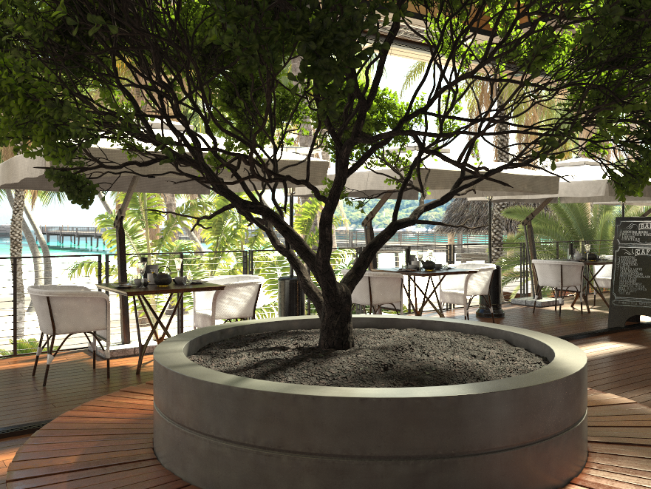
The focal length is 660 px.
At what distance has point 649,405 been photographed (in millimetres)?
4815

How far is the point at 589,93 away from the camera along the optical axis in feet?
9.22

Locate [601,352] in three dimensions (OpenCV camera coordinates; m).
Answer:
(2.80, 1.09, 6.74)

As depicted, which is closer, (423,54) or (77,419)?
(77,419)

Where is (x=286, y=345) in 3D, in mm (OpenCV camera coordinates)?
(-156, 403, 2627)

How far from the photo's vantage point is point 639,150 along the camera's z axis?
1.96 metres

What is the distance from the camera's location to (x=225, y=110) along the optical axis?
3.57m

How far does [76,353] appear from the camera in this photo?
6.68 m

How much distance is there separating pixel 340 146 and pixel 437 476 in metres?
1.00

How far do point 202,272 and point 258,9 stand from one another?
1051 centimetres

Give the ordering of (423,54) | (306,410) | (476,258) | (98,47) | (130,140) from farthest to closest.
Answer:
(476,258) → (423,54) → (130,140) → (98,47) → (306,410)

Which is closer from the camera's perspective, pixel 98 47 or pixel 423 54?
pixel 98 47

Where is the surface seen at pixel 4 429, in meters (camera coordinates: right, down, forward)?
(-2.01, 1.16, 4.12)

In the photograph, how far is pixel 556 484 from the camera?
1999 mm

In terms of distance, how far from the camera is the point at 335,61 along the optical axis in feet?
4.19

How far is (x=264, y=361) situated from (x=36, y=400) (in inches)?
131

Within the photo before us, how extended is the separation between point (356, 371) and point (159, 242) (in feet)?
37.2

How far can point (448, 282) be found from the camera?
860 cm

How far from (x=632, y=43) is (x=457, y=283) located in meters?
6.39

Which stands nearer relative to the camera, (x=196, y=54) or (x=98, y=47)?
(x=98, y=47)

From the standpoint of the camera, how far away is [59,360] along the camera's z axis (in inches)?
249

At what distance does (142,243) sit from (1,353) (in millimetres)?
3952

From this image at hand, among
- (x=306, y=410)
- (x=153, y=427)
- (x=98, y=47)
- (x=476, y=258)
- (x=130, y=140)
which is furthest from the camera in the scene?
(x=476, y=258)
